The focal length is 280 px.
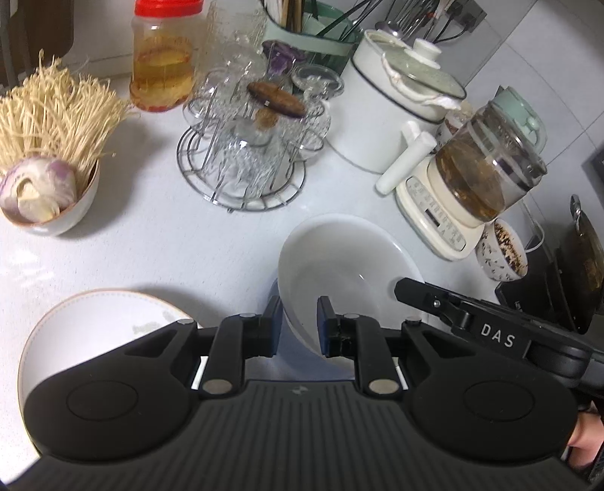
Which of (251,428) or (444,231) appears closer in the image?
(251,428)

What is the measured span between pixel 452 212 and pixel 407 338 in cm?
38.4

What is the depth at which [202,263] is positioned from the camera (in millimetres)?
265

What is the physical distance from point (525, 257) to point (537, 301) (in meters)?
0.144

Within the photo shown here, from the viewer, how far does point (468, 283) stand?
0.408 m

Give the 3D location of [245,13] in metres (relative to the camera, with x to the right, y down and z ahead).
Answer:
(-0.075, -0.299, 0.285)

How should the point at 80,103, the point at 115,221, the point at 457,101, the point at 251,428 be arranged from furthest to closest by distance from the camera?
the point at 457,101, the point at 115,221, the point at 80,103, the point at 251,428

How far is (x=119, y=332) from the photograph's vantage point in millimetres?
187

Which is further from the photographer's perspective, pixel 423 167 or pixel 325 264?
pixel 423 167

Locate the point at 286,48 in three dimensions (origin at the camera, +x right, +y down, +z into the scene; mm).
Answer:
(-18, -227, 287)

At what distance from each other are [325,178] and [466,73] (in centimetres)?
76.4

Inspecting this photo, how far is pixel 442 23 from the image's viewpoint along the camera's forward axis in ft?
1.562

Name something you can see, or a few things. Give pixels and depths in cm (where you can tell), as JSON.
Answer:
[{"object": "white bowl", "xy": [339, 260], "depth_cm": 20.9}, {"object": "white pot", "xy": [396, 113], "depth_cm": 32.8}, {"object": "red-lidded jar", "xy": [162, 64], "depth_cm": 28.5}, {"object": "patterned bowl", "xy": [501, 253]}]

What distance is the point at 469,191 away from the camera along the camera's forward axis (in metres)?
0.373

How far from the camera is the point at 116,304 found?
17.6 cm

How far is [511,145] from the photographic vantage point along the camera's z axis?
0.294 meters

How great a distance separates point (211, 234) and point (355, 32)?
396 millimetres

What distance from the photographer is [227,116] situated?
0.247 metres
